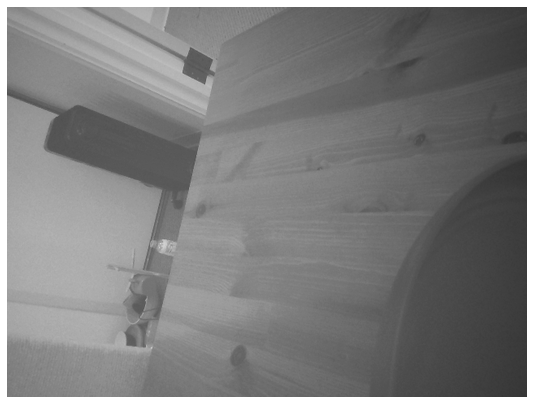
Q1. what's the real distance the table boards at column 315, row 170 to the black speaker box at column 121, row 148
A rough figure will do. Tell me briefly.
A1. roughly 1.6 m

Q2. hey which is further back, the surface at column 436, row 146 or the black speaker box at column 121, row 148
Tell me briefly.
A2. I'd go with the black speaker box at column 121, row 148.

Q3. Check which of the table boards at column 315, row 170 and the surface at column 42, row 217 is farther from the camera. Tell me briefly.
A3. The surface at column 42, row 217, it's more distant.

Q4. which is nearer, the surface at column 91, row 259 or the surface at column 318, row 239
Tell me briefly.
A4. The surface at column 318, row 239 is closest.

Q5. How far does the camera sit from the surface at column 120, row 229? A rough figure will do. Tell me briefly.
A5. I'd estimate 2.3 m.

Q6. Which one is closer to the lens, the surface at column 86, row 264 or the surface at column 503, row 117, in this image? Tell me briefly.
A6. Looks like the surface at column 503, row 117.

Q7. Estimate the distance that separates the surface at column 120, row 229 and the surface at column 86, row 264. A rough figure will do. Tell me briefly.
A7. The distance is about 0.2 m.

